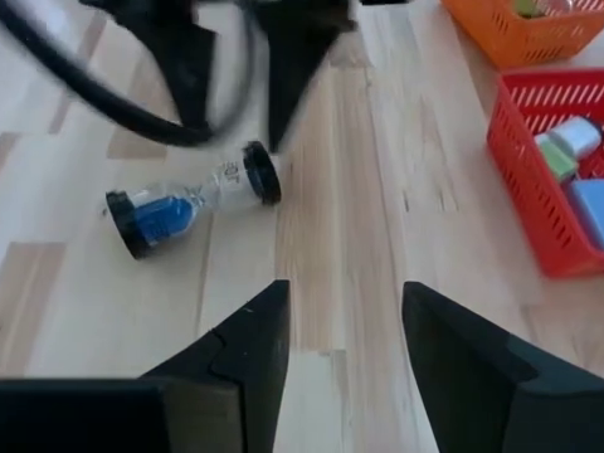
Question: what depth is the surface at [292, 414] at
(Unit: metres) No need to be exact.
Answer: 0.22m from the camera.

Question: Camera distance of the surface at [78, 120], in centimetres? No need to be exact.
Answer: Depth: 34cm.

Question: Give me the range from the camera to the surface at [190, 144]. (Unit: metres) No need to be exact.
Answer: That's 0.25m.

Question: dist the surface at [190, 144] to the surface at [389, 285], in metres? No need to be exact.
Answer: Estimated: 0.15m.

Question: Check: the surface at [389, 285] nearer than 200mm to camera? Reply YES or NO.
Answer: NO

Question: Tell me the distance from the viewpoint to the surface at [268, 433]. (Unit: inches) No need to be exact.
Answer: Looks like 3in.

